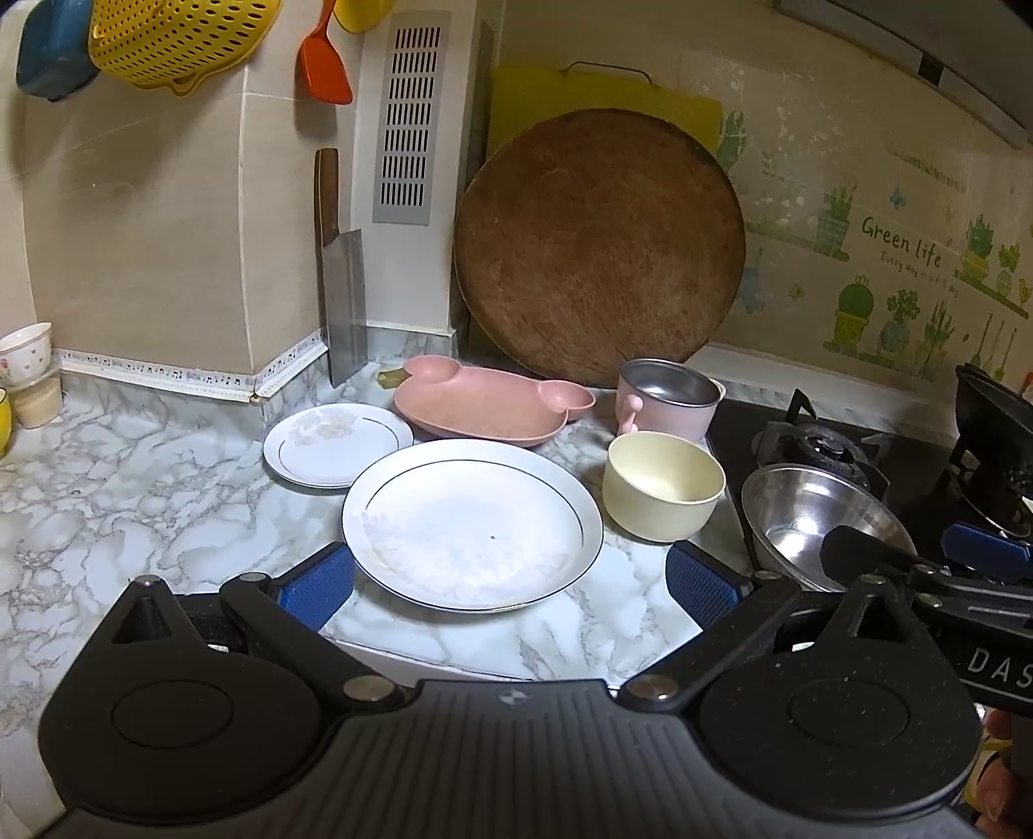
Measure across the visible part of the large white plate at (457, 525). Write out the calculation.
True span ≈ 21.0 cm
Edge pixels: (343, 525), (602, 525)
Apparent span = 602 - 343 = 259 px
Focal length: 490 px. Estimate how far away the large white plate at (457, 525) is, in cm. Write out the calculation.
Distance = focal length · true span / apparent span = 490 · 21.0 / 259 = 39.7 cm
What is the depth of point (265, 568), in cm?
34.2
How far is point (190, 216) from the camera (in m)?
0.375
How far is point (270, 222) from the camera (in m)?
0.424
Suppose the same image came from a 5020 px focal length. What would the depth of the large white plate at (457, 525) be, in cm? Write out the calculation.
Distance = focal length · true span / apparent span = 5020 · 21.0 / 259 = 407.0 cm
